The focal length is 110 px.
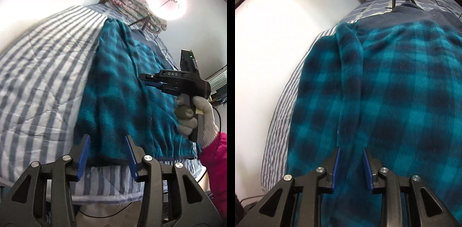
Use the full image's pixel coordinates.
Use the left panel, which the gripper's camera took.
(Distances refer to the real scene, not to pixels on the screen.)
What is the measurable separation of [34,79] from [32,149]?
12.7cm

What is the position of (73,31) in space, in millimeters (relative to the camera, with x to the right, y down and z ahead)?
(-125, -267, 259)

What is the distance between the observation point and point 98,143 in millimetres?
170

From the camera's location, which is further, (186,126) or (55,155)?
(186,126)

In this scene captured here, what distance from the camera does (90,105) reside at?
0.631 ft

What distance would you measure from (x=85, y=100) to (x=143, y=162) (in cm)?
15.5

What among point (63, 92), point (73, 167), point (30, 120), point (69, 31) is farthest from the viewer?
point (69, 31)

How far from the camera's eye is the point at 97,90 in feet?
0.693

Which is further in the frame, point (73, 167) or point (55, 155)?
point (55, 155)

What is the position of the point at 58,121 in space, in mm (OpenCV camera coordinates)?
(-91, 13, 164)

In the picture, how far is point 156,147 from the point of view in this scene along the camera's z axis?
0.239m

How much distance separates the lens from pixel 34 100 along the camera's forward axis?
0.147m

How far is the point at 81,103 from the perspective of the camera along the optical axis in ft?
0.644

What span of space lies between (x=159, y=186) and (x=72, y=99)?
0.620ft

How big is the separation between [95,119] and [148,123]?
0.130m

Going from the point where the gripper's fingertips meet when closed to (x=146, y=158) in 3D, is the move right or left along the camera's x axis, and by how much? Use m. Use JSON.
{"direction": "right", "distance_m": 0.036}

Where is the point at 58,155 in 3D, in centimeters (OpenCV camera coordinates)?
(-8.5, 6.7, 14.4)

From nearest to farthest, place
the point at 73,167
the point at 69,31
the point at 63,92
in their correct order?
1. the point at 73,167
2. the point at 63,92
3. the point at 69,31

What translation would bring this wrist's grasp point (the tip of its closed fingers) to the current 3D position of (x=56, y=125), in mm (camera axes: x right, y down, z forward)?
(-84, -12, 29)

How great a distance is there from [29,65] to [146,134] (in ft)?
0.975

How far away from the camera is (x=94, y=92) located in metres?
0.208

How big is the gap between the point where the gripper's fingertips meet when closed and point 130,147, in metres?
0.041

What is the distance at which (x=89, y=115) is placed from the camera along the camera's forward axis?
18.0 cm

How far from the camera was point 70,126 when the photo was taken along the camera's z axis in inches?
6.82

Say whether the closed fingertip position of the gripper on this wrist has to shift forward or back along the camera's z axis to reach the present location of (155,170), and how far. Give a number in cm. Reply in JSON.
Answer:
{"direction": "back", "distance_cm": 6.5}

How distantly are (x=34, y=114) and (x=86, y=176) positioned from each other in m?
0.133

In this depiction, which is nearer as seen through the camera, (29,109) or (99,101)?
(29,109)
